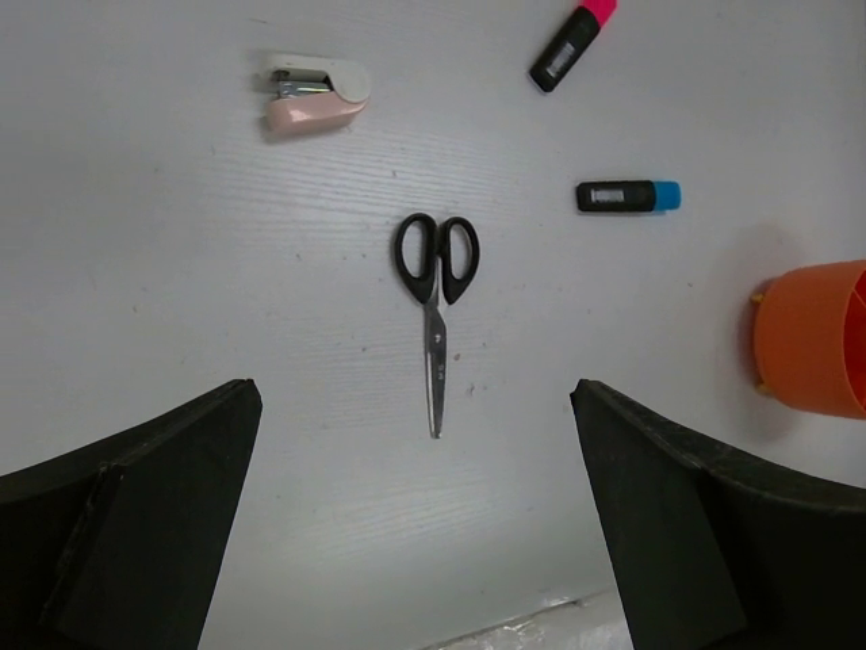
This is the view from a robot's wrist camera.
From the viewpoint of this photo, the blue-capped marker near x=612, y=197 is 43.0 cm away.
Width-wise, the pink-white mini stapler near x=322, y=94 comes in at 5.6 cm.
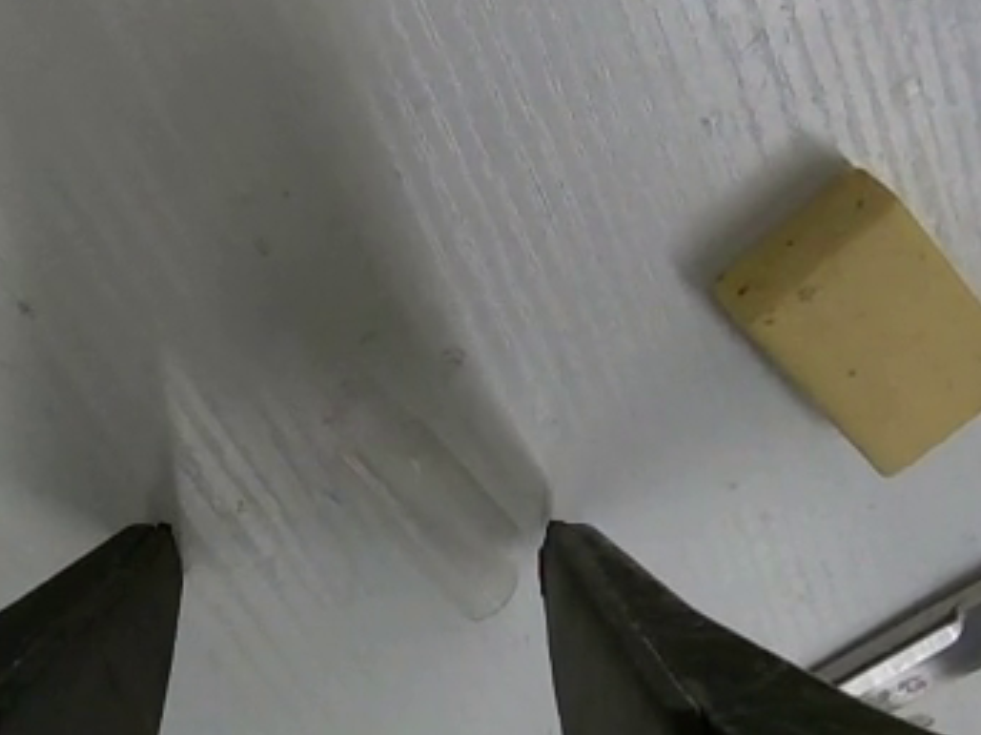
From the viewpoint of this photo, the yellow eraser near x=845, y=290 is 12.4 cm away.
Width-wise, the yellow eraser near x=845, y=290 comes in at 2.1 cm.
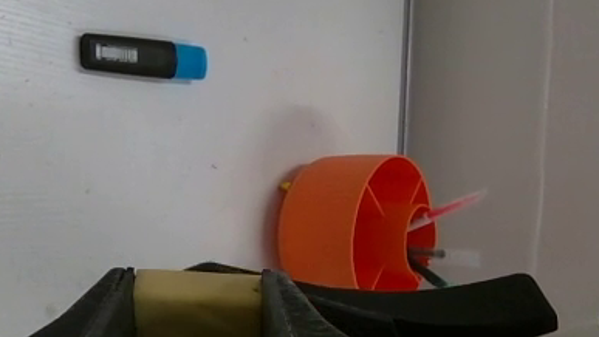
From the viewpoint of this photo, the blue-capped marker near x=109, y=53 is 40.1 cm away.
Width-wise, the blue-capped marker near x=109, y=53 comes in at 2.5 cm.
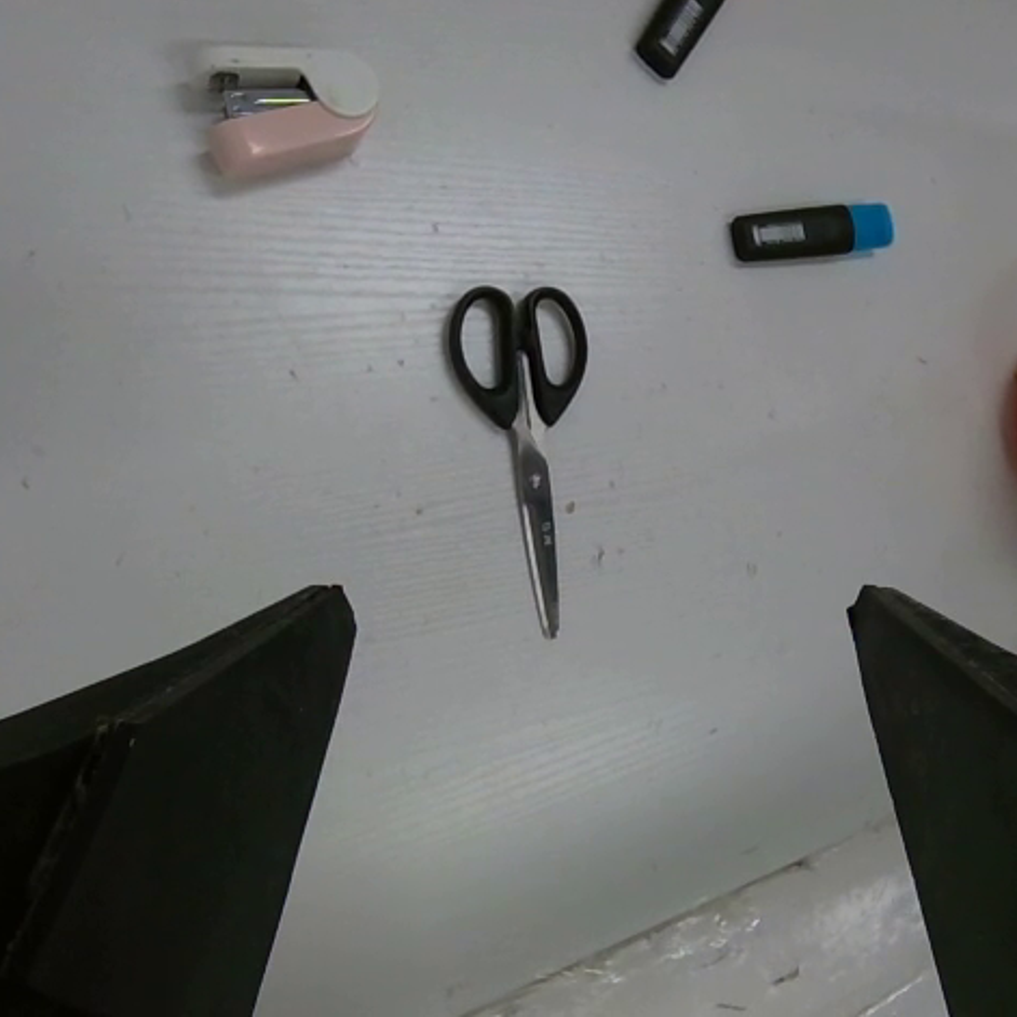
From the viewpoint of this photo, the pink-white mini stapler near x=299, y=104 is 31.5 cm away.
